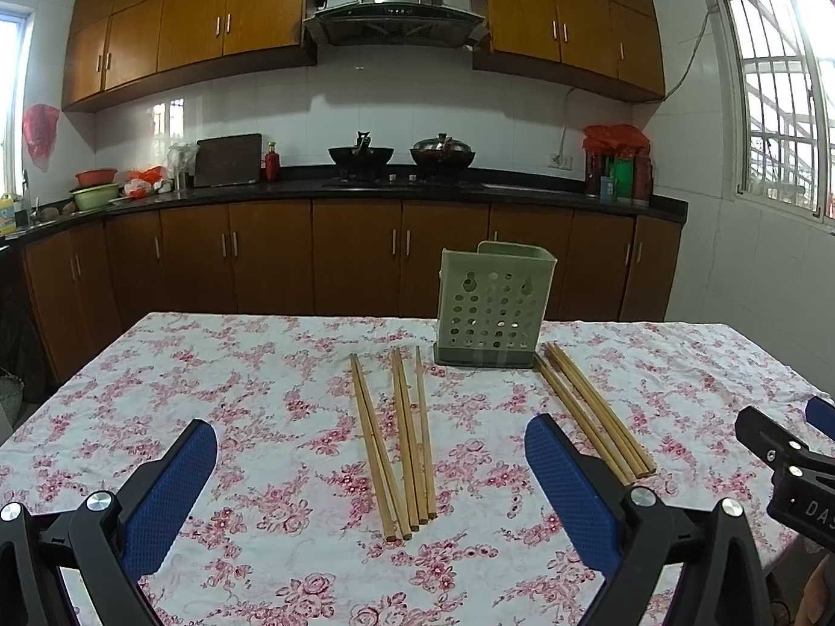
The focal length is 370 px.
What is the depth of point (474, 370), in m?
0.44
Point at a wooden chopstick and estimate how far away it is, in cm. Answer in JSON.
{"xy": [420, 385], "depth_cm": 40.2}
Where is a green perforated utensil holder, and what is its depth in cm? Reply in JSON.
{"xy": [494, 293], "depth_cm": 40.6}
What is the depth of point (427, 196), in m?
1.48
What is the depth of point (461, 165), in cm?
163.1
